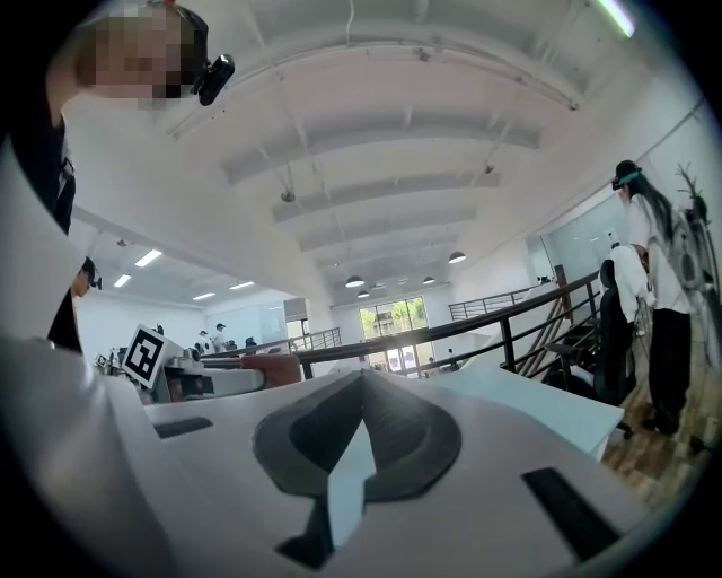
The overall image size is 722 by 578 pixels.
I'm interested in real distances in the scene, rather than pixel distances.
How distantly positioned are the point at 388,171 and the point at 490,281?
4512 mm

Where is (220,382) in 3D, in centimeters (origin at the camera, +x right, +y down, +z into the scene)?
(-16.1, 10.7, 14.3)

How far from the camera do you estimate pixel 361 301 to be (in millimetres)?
7120

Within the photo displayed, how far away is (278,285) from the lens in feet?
12.34

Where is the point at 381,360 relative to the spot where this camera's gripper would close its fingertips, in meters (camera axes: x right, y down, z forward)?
(0.728, 2.824, 6.211)

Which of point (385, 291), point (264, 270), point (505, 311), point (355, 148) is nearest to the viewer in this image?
point (505, 311)

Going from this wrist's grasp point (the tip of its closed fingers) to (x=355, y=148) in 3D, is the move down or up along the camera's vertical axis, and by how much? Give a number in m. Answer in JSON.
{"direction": "up", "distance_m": 2.276}

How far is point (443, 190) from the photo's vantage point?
346.8 cm

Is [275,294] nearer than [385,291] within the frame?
Yes

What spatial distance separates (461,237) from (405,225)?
8.631 ft

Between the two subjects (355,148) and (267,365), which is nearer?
(267,365)

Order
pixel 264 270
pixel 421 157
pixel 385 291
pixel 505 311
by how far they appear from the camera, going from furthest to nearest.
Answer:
pixel 385 291 → pixel 264 270 → pixel 421 157 → pixel 505 311

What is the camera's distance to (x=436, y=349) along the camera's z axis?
6.43m

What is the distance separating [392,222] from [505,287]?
12.538 feet

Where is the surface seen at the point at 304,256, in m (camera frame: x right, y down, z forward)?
(-1.840, -0.940, 5.063)

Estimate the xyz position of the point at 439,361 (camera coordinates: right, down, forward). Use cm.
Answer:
(50.4, 49.6, 102.1)

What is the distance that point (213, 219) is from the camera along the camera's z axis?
1972 millimetres

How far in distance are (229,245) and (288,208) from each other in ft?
5.20

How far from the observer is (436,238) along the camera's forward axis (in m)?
5.59

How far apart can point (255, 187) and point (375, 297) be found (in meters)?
5.67

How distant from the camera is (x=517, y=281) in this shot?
11.760ft

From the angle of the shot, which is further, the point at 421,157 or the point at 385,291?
the point at 385,291

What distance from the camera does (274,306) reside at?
558.7 cm

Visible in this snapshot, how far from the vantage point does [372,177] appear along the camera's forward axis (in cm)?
307.6

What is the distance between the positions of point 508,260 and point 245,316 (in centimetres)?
862.0

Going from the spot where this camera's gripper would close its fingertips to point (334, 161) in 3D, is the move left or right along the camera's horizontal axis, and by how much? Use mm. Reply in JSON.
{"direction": "left", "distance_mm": 488}

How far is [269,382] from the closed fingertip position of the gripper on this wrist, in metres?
0.14
